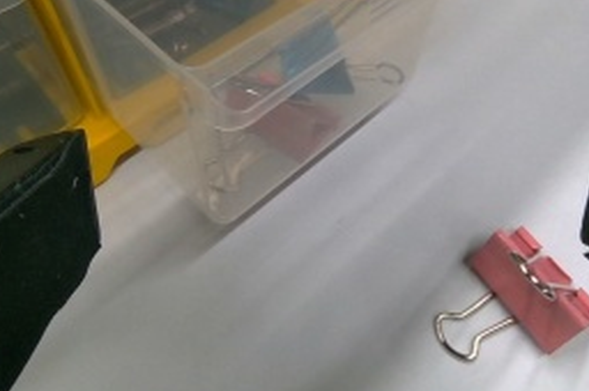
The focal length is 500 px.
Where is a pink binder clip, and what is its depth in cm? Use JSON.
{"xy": [555, 311], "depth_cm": 16.9}
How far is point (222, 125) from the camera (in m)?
0.12
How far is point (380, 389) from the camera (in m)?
0.17
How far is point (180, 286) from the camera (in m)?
0.19
